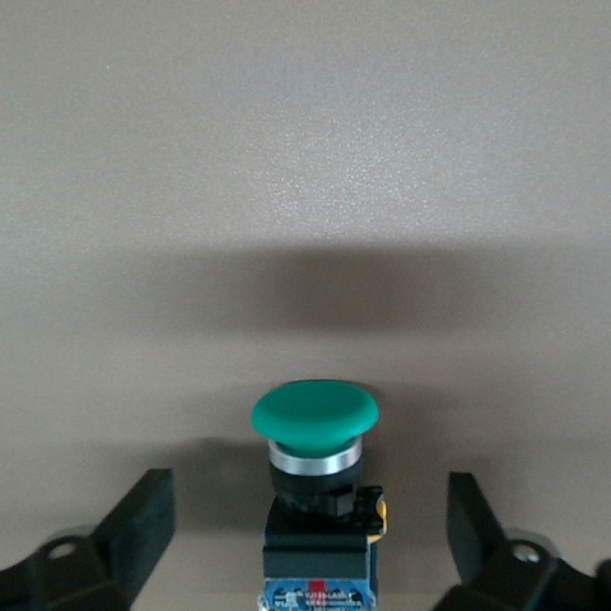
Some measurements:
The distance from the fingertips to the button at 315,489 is 19 mm.
